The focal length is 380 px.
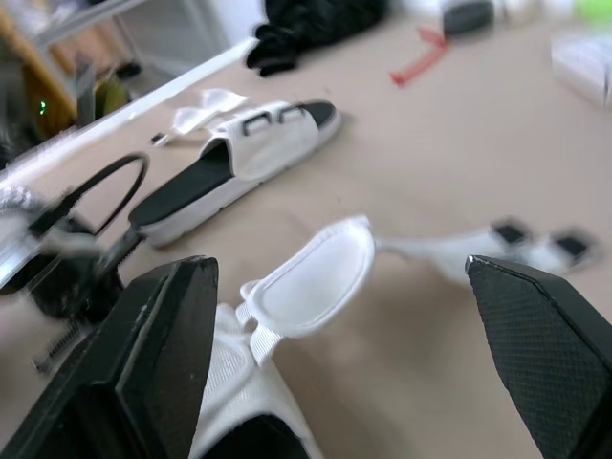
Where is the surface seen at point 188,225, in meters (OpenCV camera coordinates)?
(-0.111, -0.008, 0.363)

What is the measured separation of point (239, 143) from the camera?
359mm

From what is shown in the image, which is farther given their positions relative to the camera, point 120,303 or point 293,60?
point 293,60

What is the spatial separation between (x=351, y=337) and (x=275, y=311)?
54 mm

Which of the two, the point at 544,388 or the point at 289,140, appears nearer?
the point at 544,388

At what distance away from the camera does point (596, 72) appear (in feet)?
1.047

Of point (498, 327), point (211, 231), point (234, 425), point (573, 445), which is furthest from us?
point (211, 231)

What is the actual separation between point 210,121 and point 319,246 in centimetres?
29.9

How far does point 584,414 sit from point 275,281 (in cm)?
14.8

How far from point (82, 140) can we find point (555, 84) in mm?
745

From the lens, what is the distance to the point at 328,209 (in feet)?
1.037

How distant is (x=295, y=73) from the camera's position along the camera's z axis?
0.627m

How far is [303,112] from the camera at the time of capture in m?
0.385

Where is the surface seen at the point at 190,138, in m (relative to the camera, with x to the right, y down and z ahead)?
(-0.165, -0.140, 0.551)

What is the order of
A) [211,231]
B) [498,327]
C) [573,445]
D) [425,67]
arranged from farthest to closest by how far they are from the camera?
1. [425,67]
2. [211,231]
3. [498,327]
4. [573,445]

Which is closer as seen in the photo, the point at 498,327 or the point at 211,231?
the point at 498,327

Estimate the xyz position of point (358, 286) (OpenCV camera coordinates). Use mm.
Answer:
(26, 26, 183)

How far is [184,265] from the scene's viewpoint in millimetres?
80

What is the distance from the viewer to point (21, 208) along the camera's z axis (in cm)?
21.8

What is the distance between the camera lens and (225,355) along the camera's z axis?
179mm

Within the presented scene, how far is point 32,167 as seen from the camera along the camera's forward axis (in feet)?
2.236

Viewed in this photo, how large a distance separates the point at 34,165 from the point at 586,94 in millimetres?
819
